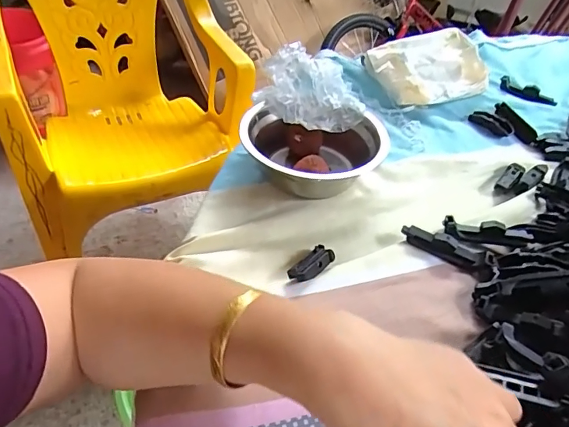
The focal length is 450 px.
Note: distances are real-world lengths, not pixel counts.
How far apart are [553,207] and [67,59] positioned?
1.275 metres

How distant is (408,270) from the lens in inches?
14.56

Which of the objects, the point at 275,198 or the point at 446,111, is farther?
the point at 446,111

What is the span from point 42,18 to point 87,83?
201mm

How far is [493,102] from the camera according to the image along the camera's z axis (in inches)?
23.03

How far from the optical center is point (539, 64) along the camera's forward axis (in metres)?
0.687

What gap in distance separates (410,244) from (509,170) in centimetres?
16.7

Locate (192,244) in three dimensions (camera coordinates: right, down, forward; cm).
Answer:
(-7.4, 2.5, 36.7)

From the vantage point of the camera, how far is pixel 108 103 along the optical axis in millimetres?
1333

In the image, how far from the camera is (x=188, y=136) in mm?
1245

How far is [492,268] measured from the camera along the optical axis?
369mm

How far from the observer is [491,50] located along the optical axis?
679mm

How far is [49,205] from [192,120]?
44.7 cm

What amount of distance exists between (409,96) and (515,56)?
0.978 feet

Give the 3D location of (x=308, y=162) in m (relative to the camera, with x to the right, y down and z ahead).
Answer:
(0.021, -0.047, 0.413)

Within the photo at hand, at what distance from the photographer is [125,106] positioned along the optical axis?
4.435 ft

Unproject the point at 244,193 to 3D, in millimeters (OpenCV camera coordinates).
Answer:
(-38, -19, 424)

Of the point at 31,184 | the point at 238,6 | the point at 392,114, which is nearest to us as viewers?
the point at 392,114

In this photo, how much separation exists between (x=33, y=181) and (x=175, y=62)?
1346 mm

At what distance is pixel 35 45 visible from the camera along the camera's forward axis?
159.7 centimetres

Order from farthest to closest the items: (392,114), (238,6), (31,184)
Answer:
1. (238,6)
2. (31,184)
3. (392,114)

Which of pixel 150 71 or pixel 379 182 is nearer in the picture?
pixel 379 182
